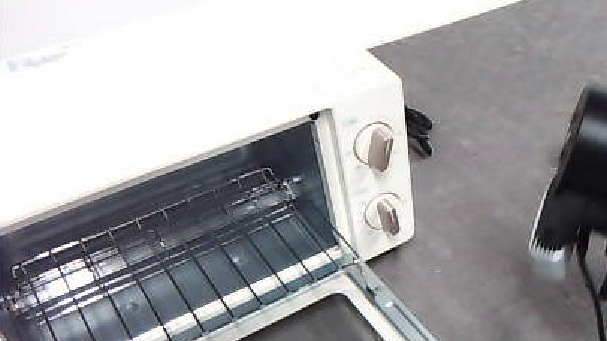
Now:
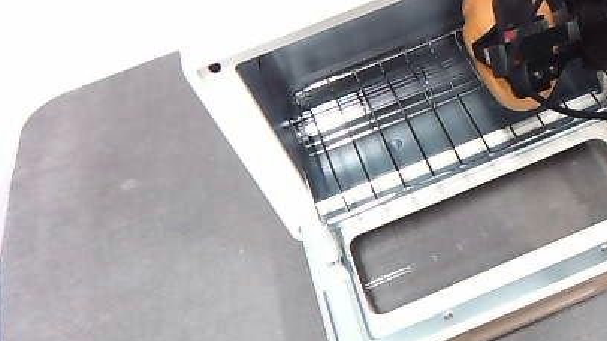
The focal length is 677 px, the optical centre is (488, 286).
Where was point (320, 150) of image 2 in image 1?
[41, 321]
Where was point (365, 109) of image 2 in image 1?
[92, 276]
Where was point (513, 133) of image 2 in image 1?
[254, 293]
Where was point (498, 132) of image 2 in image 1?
[239, 292]
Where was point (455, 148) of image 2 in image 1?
[193, 311]
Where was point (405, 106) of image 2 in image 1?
[137, 270]
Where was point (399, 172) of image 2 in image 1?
[134, 340]
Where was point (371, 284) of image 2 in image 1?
out of view
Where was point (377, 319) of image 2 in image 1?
out of view
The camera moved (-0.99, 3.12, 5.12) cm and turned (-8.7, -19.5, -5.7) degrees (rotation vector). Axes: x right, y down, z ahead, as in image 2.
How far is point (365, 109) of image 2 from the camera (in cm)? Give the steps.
In image 1: (92, 276)
Lens distortion: small
With the camera's turn undone = (92, 276) rotated by (8.7, 19.5, 5.7) degrees = (362, 154)
Parallax in y = 154 − 109 = 45 px
Pixels from centre = 154 − 286 = -132 px
Depth = (focal length × move down − pixels from centre × move ahead) / parallax = (677 × 3.12 − (-132) × 5.12) / 45 = (2112.24 − (-675.84)) / 45 = 2788.08 / 45 = 62.0 cm
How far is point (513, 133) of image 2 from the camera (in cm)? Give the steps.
In image 1: (254, 293)
Lens distortion: small
With the camera's turn undone = (254, 293) rotated by (8.7, 19.5, 5.7) degrees = (497, 180)
Parallax in y = 180 − 133 = 47 px
Pixels from centre = 180 − 286 = -106 px
Depth = (focal length × move down − pixels from centre × move ahead) / parallax = (677 × 3.12 − (-106) × 5.12) / 47 = (2112.24 − (-542.72)) / 47 = 2654.96 / 47 = 56.5 cm
